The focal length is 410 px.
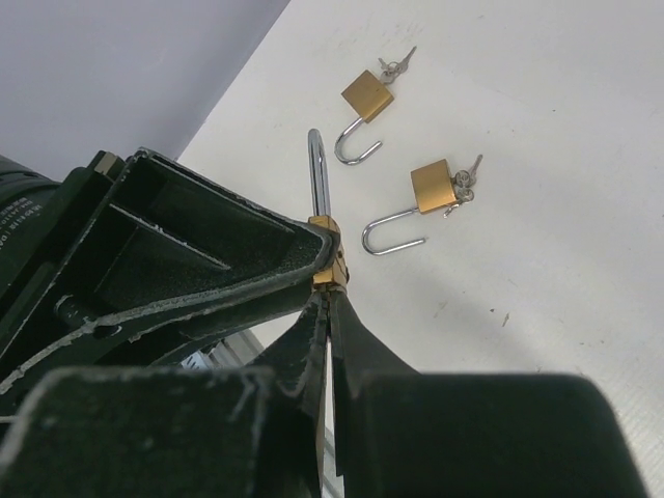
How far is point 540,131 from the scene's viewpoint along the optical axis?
45.1 cm

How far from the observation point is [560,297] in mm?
402

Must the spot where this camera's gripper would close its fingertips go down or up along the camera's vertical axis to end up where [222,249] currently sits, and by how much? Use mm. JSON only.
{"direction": "up", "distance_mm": 18}

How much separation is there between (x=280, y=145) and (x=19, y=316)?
0.54 m

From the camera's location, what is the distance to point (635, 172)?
39.7 centimetres

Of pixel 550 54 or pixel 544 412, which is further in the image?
pixel 550 54

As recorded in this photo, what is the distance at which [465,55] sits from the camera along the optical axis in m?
0.52

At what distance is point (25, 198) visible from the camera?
168 mm

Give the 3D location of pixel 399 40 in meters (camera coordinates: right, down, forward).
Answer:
(0.095, -0.302, 0.574)

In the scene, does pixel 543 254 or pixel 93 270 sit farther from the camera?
pixel 543 254

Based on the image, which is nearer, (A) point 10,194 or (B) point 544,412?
(B) point 544,412

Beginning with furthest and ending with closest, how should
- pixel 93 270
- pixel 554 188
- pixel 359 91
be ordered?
pixel 359 91
pixel 554 188
pixel 93 270

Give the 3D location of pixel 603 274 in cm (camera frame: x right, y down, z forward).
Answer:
(26.3, 2.2, 38.9)

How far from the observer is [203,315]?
0.562 feet

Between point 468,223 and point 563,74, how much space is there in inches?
7.87

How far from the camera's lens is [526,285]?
41.9 centimetres

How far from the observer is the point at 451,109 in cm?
50.9

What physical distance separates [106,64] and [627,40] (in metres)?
0.73

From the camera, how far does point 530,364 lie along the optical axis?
0.40 meters

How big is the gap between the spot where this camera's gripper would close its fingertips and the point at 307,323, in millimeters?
42

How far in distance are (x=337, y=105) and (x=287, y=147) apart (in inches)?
3.91

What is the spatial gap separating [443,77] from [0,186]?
49.9cm

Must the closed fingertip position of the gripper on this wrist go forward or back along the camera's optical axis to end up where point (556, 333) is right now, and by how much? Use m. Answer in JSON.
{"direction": "forward", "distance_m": 0.247}

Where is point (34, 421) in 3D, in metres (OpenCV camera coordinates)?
(-0.024, 0.014, 0.032)

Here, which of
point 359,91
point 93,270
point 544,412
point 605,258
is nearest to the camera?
point 544,412

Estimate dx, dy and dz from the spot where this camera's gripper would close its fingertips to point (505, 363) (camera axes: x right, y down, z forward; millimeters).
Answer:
(178, 97, 262)

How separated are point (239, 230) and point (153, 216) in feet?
0.12
